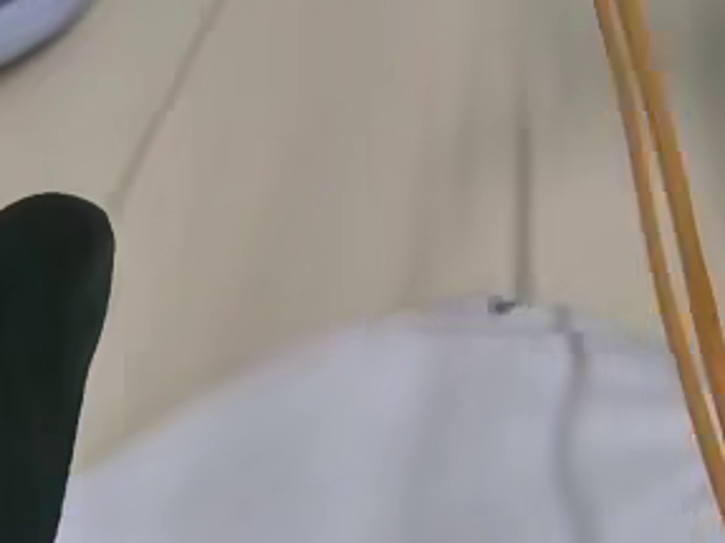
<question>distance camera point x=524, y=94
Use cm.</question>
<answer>41.8 cm</answer>
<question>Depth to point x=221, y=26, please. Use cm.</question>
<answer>45.6 cm</answer>
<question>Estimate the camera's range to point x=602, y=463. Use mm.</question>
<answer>276 mm</answer>
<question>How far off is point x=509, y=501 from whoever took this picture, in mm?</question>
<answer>274 mm</answer>
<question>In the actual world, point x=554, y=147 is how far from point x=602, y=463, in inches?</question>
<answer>6.3 in</answer>
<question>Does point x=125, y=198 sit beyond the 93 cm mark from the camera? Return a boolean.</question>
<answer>False</answer>
